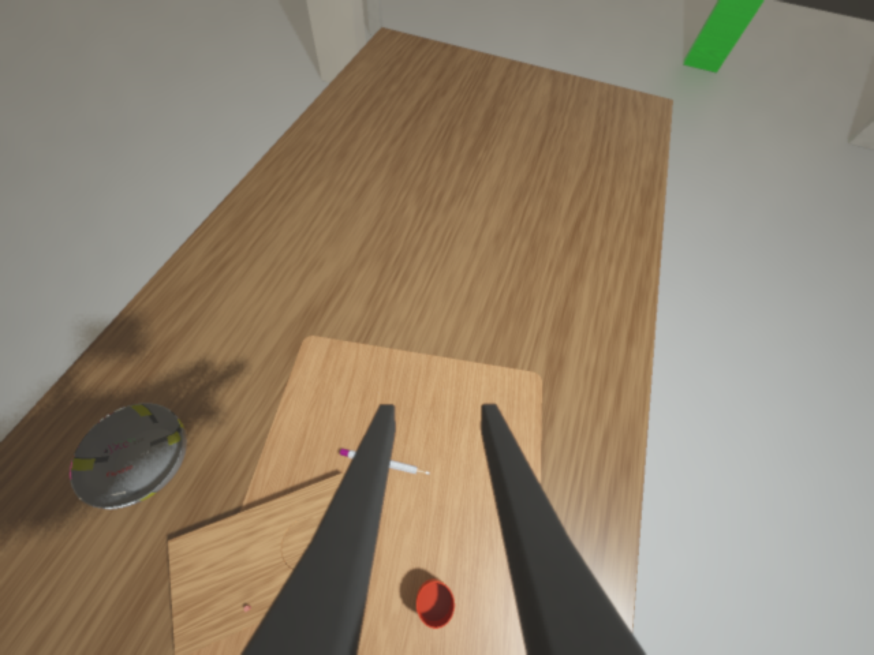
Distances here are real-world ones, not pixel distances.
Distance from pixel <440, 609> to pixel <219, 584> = 21.6 cm
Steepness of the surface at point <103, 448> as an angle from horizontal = 55°
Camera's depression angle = 61°
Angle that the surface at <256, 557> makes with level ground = 0°
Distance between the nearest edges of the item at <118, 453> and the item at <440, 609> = 27.7 cm
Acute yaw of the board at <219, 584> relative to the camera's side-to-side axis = 22°
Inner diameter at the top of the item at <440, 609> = 3.4 cm
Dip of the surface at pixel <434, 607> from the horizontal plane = 0°
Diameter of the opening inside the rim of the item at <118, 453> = 10.4 cm
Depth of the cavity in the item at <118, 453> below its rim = 3.4 cm
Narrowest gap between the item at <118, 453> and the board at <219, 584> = 4.8 cm
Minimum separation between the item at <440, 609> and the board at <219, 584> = 5.2 cm
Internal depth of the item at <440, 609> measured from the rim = 2.8 cm
